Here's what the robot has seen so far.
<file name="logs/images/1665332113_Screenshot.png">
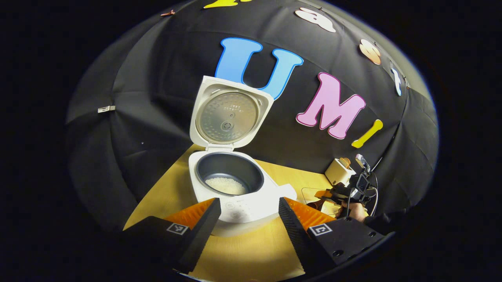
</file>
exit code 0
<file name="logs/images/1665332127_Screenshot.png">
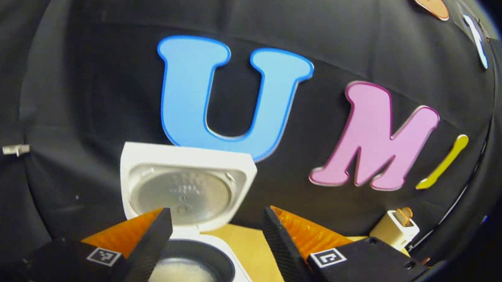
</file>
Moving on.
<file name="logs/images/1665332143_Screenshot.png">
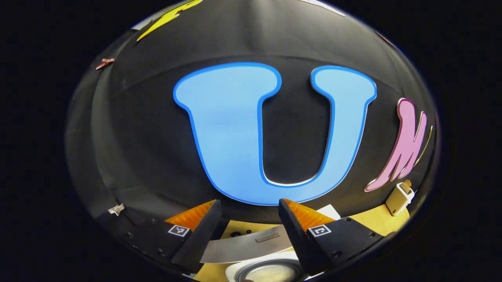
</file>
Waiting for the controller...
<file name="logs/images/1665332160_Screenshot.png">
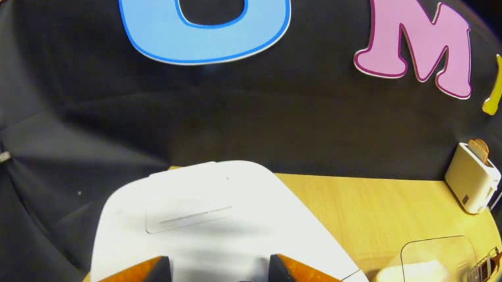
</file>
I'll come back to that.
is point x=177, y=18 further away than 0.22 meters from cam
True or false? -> true
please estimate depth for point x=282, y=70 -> 0.358 meters
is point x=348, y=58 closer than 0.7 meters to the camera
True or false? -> true
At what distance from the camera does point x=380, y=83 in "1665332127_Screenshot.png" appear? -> 0.368 meters
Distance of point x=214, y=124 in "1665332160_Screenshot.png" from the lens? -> 0.452 meters
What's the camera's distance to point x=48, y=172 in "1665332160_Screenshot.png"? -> 0.372 meters
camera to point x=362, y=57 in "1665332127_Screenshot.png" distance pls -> 0.347 meters
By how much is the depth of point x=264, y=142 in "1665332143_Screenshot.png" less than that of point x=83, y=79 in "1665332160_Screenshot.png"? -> 0.163 meters
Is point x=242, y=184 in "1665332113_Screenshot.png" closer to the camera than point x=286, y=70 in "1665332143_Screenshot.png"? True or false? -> false
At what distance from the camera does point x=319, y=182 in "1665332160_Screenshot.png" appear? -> 0.550 meters
